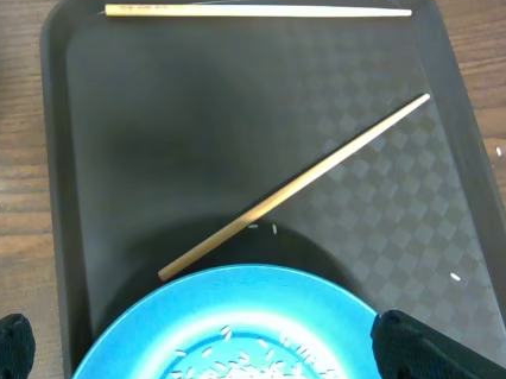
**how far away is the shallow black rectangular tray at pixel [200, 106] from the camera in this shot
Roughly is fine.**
I'd estimate 11 in.

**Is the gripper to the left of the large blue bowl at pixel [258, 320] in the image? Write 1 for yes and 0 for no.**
1

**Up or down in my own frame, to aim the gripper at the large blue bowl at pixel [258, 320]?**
Move down.

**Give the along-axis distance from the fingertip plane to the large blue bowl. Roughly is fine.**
Approx. 4 in.

